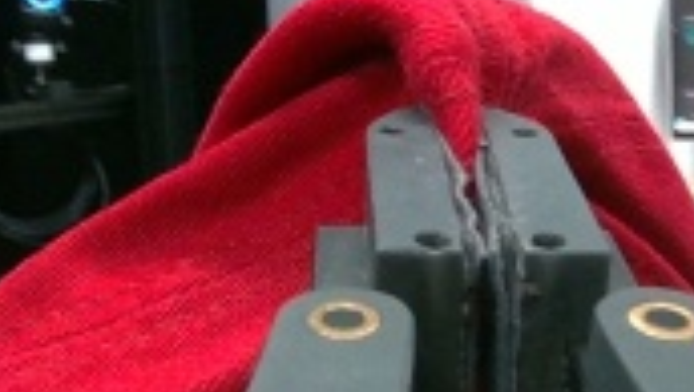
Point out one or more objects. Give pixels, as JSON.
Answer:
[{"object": "red cloth", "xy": [187, 309]}]

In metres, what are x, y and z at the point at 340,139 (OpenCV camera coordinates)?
(-0.001, -0.011, 0.165)

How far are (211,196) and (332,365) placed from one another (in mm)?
99

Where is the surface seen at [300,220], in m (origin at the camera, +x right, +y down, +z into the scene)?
(-0.008, 0.004, 0.160)

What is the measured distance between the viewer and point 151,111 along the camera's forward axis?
64.15 inches

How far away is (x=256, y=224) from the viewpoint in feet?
0.53

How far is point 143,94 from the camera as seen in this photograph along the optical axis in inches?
64.04

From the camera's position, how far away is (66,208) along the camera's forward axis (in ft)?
5.18

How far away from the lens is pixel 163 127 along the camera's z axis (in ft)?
5.36

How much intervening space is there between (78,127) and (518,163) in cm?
156.8

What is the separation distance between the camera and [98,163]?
5.327ft

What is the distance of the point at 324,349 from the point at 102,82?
159.3 cm

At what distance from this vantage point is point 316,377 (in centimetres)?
6.8

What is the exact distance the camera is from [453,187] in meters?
0.10

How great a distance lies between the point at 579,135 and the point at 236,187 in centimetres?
6.5
